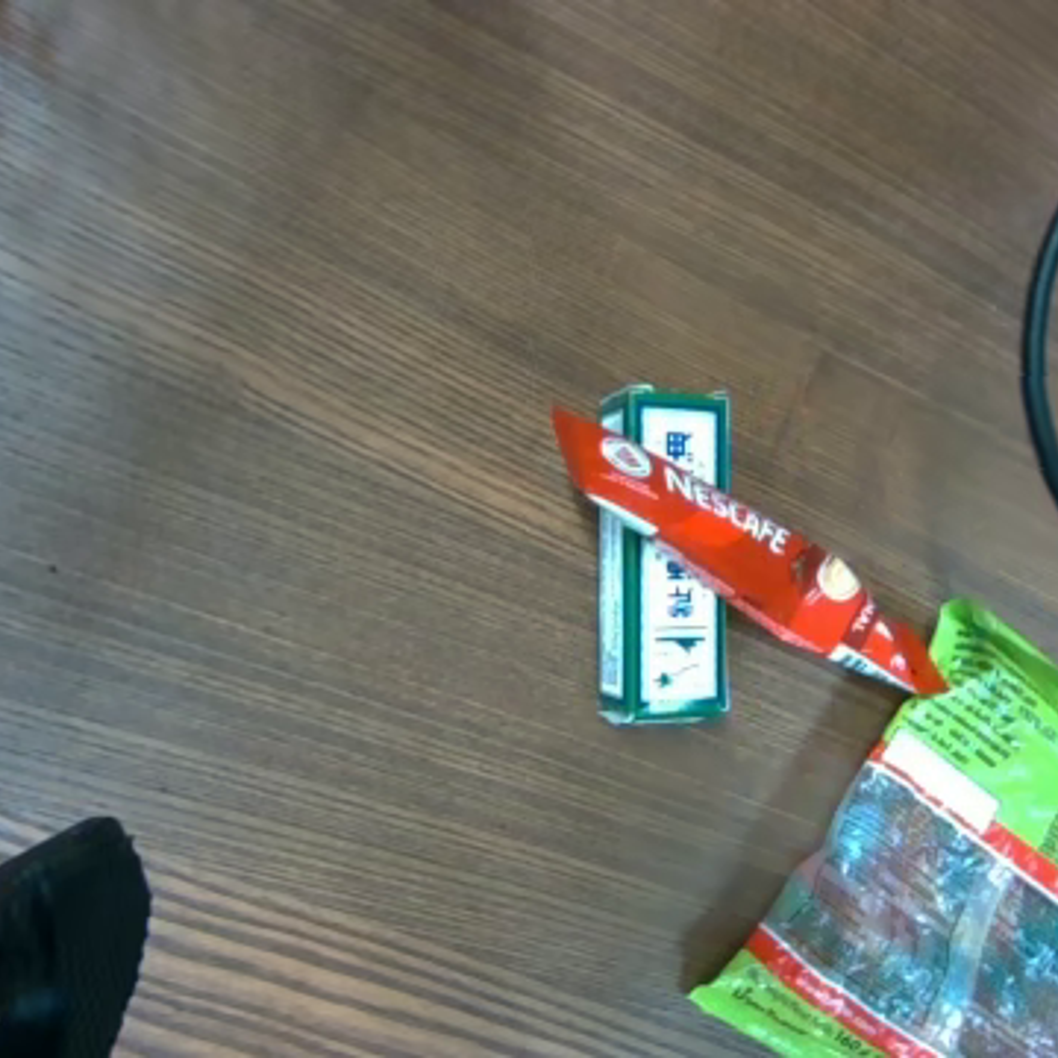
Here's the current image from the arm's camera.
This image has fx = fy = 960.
4 cm: is the red coffee stick sachet at (774, 574) wider than that? Answer: no
So how far away from us is the red coffee stick sachet at (774, 574) in this picture? Report lengths in centimeters. No need to be exact. Answer: 28
